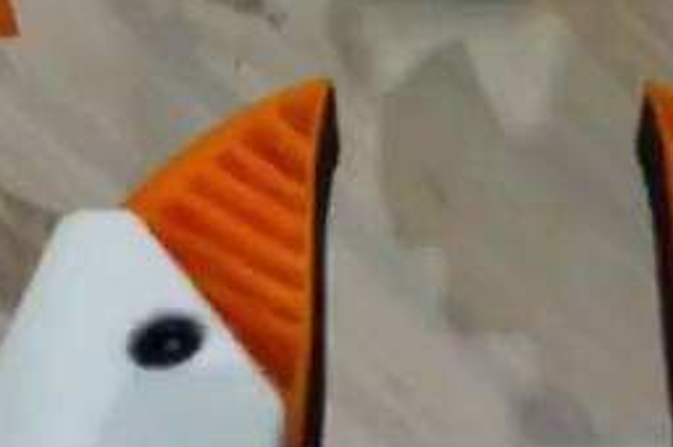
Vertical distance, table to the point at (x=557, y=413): 0.0 inches.
